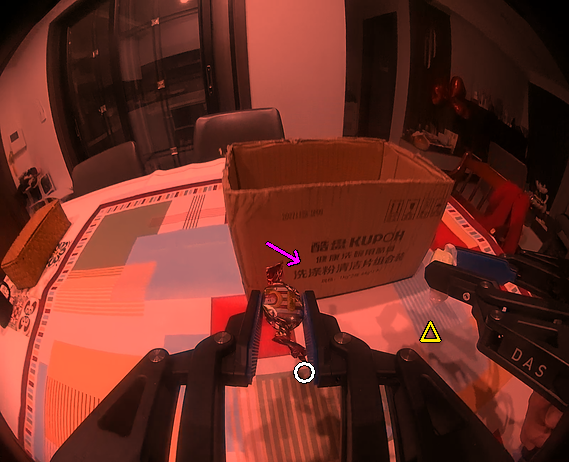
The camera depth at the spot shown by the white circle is 0.194 m.
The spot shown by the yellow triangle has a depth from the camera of 0.210 m.
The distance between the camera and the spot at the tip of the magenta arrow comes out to 0.203 m.
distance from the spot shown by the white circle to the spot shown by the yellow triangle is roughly 0.165 m
